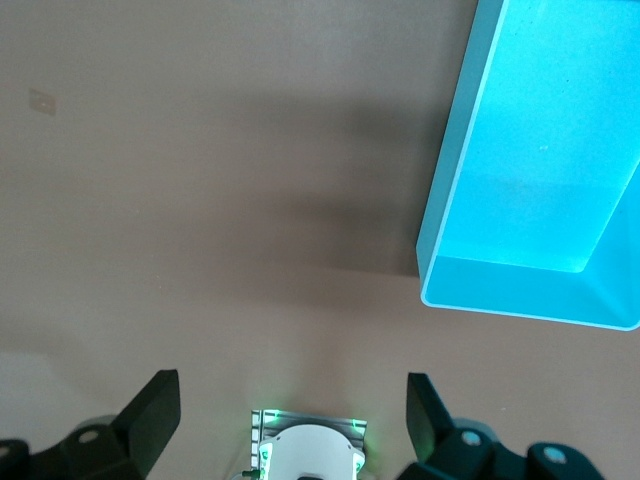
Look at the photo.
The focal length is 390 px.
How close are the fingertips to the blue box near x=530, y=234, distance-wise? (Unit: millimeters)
419 millimeters.
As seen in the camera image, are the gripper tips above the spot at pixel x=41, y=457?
Yes.
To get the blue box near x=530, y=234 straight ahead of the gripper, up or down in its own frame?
Up.
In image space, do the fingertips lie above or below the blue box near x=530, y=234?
Below.
